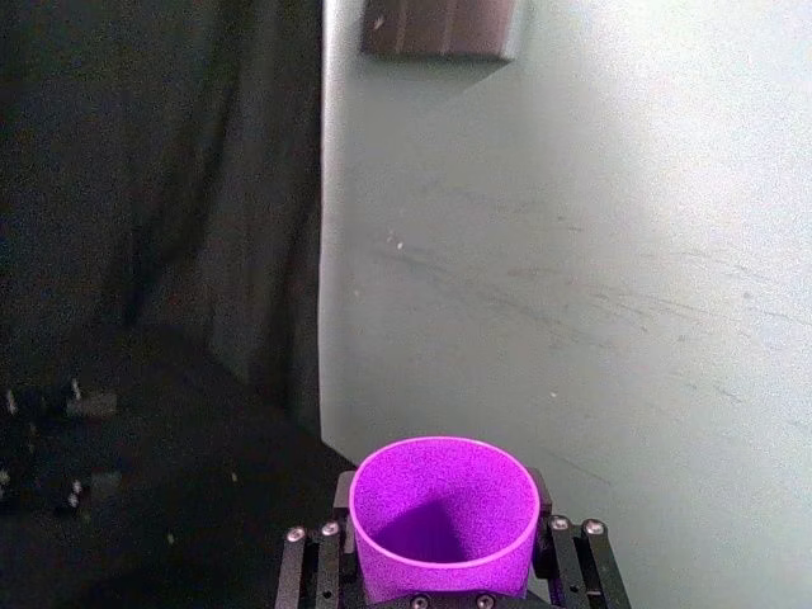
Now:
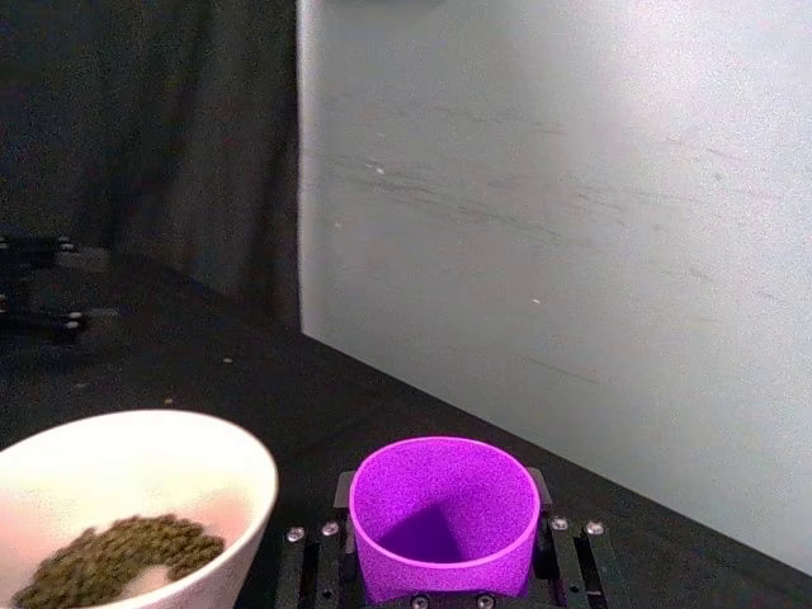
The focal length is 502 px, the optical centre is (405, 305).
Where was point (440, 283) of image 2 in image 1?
[457, 364]
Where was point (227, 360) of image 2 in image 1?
[233, 478]
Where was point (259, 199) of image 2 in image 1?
[279, 266]
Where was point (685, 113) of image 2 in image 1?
[715, 226]
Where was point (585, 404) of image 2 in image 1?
[601, 506]
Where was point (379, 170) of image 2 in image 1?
[400, 245]
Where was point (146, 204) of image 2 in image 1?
[169, 272]
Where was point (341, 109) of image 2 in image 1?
[364, 180]
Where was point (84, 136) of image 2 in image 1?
[111, 212]
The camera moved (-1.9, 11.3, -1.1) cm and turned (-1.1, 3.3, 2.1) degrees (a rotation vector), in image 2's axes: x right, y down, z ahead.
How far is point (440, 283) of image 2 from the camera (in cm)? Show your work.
Same point in image 1: (457, 364)
Lens distortion: small
Corrected for the turn = (457, 364) rotated by (1.1, -3.3, -2.1) degrees = (430, 353)
Shift in y = 353 − 283 = 70 px
Pixels from centre = 353 − 305 = 48 px
Depth = (focal length × move down − pixels from centre × move ahead) ÷ shift = (502 × 11.3 − 48 × (-1.1)) ÷ 70 = (5672.6 − (-52.8)) ÷ 70 = 5725.4 ÷ 70 = 81.8 cm
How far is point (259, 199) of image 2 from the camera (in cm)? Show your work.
Same point in image 1: (279, 266)
Lens distortion: small
Corrected for the turn = (279, 266) rotated by (1.1, -3.3, -2.1) degrees = (246, 261)
Shift in y = 261 − 199 = 62 px
Pixels from centre = 261 − 305 = -44 px
Depth = (focal length × move down − pixels from centre × move ahead) ÷ shift = (502 × 11.3 − (-44) × (-1.1)) ÷ 62 = (5672.6 − 48.4) ÷ 62 = 5624.2 ÷ 62 = 90.7 cm
